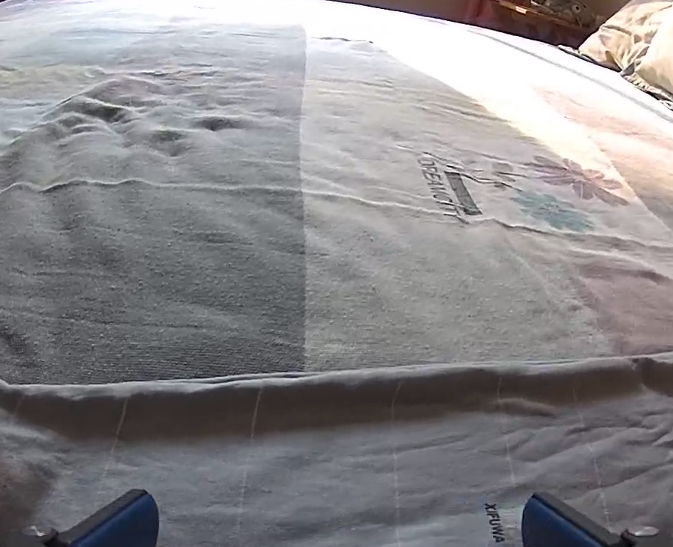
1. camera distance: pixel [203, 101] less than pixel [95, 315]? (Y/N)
N
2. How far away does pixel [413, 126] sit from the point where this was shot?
540 mm, roughly.
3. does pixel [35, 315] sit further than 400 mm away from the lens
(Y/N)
N
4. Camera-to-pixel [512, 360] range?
Pixel [512, 360] sits about 266 mm away.
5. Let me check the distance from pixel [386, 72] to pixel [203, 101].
About 283 mm, straight-line.
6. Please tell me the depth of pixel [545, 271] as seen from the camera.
350 mm.
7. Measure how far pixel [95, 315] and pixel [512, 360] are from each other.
It comes to 204 mm.
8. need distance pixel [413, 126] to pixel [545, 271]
It's about 246 mm.
